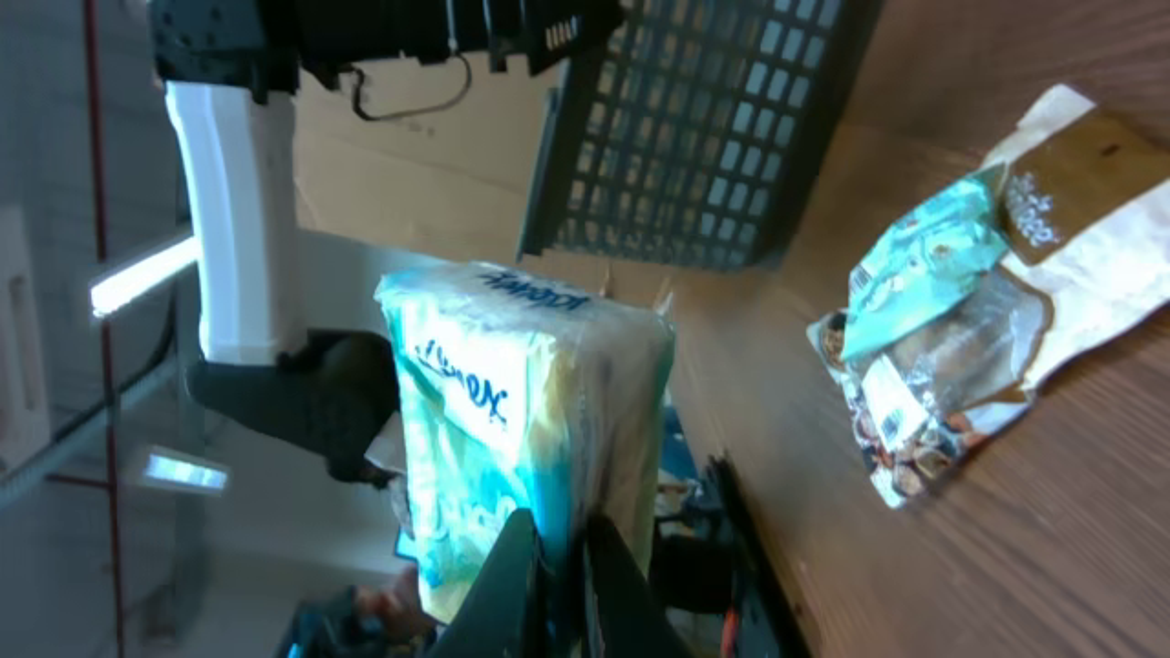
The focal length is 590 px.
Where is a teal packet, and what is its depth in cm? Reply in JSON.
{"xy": [933, 256], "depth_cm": 31.8}
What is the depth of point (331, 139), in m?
0.888
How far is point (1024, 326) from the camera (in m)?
0.298
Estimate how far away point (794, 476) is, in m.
0.514
